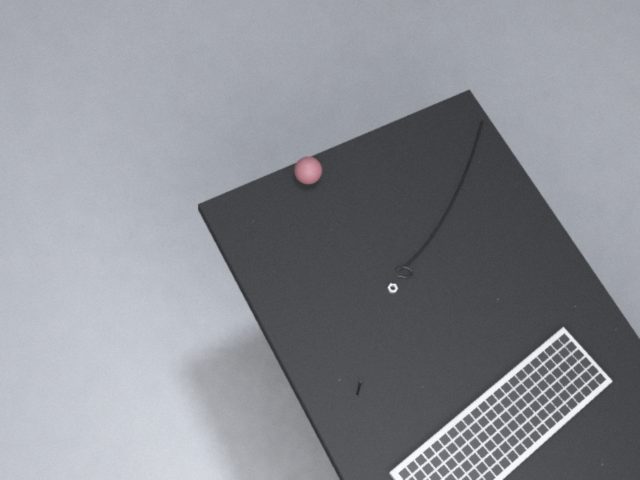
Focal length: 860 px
Q: Compare the point at x=44, y=37 with the keyboard near x=510, y=416: which one is closer to the camera?
A: the keyboard near x=510, y=416
Q: Compared with the point at x=572, y=408, is the point at x=35, y=410 closer to the camera?
A: no
Q: How far does the point at x=282, y=145 sit from the ball near x=308, y=170?
A: about 103cm
Q: Depth of the point at x=545, y=265 from the viewer?
A: about 167cm
Q: What's the distance between the point at x=474, y=451 and the keyboard near x=510, y=416?
A: about 9cm
Q: Find the distance between the point at x=467, y=467 and the camera.
A: about 148cm
Q: What's the spatial distance between the point at x=572, y=408 and the point at x=44, y=37?
A: about 201cm
